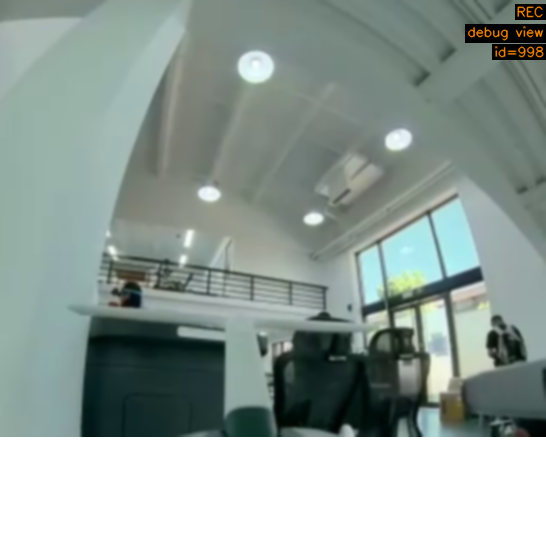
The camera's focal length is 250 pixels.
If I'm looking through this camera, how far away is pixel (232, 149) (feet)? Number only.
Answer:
18.5
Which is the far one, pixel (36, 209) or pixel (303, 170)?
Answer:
pixel (303, 170)
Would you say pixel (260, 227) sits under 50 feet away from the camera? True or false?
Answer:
True.
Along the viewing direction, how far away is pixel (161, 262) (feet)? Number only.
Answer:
18.3
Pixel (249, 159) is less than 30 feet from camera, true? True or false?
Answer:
True.
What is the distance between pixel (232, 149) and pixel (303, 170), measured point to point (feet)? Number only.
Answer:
5.4
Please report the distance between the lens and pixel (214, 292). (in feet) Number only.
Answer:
19.0
